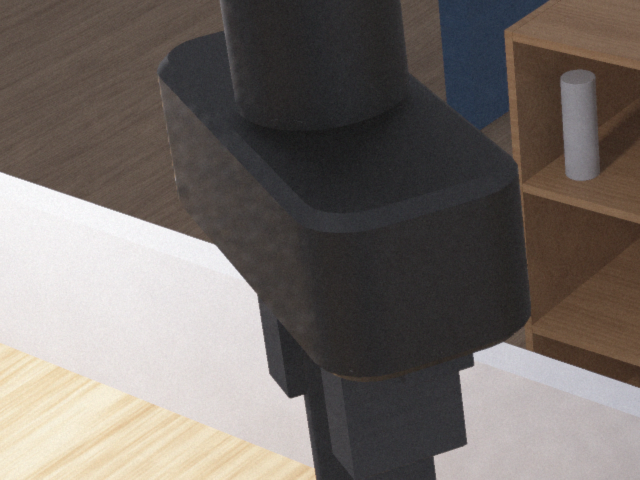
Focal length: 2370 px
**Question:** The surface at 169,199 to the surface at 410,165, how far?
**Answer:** 2.645 m

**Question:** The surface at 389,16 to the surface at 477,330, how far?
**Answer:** 0.085 m

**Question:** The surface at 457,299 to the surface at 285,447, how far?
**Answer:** 0.673 m

